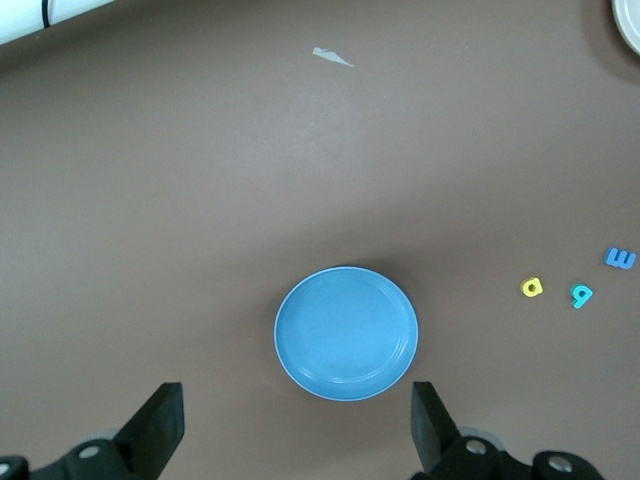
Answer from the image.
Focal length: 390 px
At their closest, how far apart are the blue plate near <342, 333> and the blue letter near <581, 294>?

about 223 mm

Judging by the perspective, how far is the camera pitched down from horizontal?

about 81°

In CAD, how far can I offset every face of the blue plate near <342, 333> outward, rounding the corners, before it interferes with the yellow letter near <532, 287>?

about 154 mm

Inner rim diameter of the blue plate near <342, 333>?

about 179 mm

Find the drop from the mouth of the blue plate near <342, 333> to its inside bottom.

about 17 mm

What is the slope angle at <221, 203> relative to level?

about 0°

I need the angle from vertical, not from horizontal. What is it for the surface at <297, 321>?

about 79°

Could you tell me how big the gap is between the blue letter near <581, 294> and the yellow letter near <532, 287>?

about 40 mm

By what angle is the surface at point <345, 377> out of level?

about 16°

